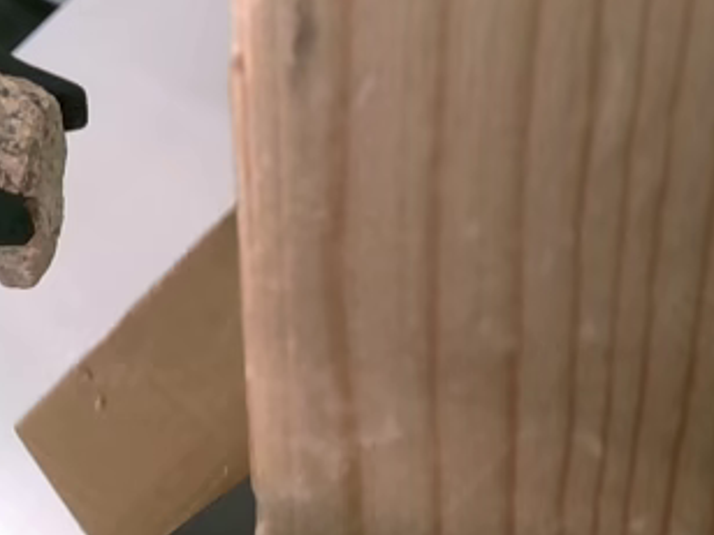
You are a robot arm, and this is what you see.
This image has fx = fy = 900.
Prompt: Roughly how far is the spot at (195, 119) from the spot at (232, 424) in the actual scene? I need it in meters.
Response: 0.375 m

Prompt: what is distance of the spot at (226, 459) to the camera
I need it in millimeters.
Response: 385 mm

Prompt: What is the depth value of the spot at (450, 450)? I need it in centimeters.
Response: 6.1 cm

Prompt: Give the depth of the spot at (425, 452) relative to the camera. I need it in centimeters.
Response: 6.1 cm

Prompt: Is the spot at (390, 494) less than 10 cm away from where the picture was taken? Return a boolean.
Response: true

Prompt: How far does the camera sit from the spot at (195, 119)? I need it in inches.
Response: 27.7 in

